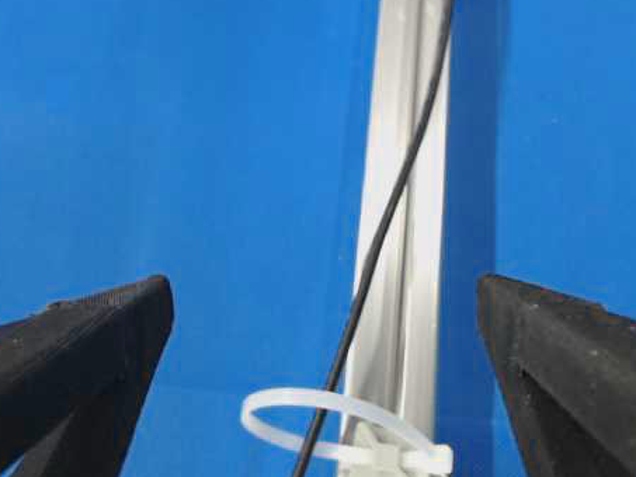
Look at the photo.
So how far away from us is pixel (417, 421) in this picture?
The camera is 28.4 cm from pixel (417, 421).
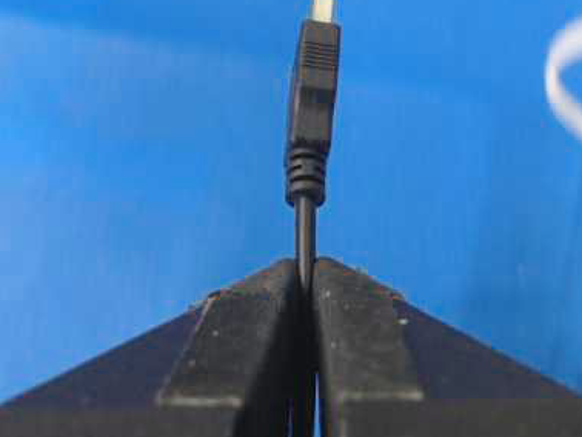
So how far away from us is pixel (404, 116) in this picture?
The camera is 25.8 cm from pixel (404, 116).
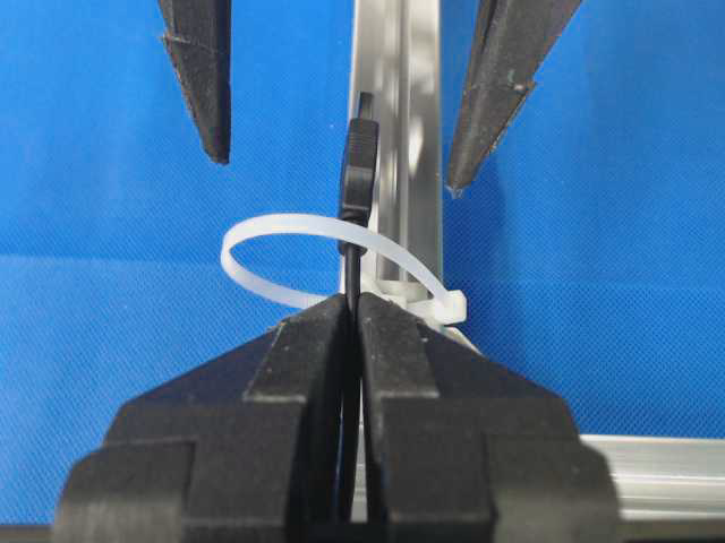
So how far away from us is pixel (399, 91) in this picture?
The camera is 24.5 cm from pixel (399, 91).
